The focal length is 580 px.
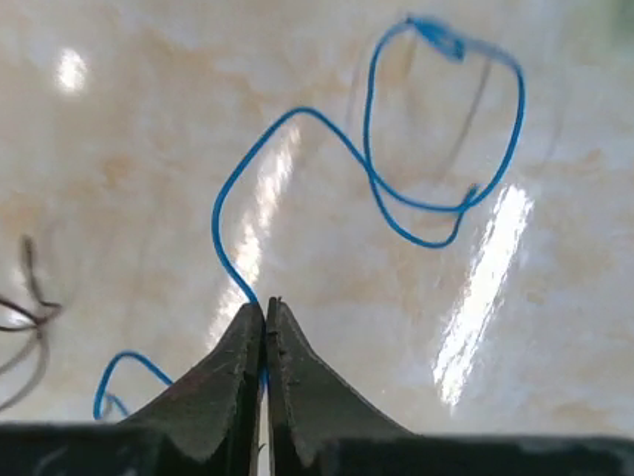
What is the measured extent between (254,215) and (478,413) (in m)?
0.12

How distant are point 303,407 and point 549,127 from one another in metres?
0.16

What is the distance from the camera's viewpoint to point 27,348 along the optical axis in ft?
0.79

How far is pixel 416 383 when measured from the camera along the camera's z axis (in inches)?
9.00

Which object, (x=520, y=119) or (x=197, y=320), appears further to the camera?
(x=197, y=320)

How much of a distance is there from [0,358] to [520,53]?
0.793 ft

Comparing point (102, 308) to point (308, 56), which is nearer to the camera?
point (308, 56)

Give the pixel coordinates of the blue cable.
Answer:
(429,31)

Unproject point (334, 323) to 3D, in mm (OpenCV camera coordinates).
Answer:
(7, 33, 227)

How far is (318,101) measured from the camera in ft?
0.70

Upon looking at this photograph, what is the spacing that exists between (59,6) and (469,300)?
19.3cm

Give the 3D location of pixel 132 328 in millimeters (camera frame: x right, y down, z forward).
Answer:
(-76, 38, 235)

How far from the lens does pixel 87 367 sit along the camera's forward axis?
240 millimetres

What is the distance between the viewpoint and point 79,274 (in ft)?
0.76

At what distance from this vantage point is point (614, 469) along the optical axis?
0.112 feet

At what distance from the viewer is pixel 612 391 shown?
0.22 metres

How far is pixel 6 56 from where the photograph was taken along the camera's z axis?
0.22 m
